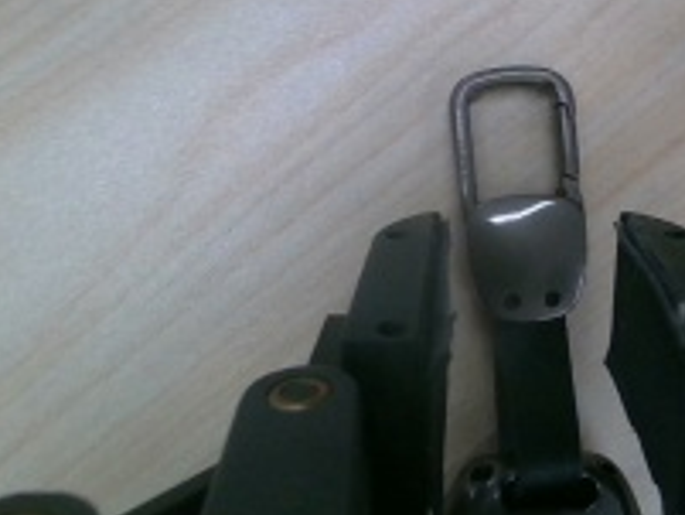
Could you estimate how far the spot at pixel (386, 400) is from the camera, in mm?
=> 76 millimetres
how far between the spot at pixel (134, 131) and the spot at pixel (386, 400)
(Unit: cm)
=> 7.4 centimetres
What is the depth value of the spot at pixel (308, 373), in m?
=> 0.075 metres
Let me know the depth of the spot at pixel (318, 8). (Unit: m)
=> 0.125 metres
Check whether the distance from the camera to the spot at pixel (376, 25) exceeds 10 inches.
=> No
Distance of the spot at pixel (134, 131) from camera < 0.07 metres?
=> No
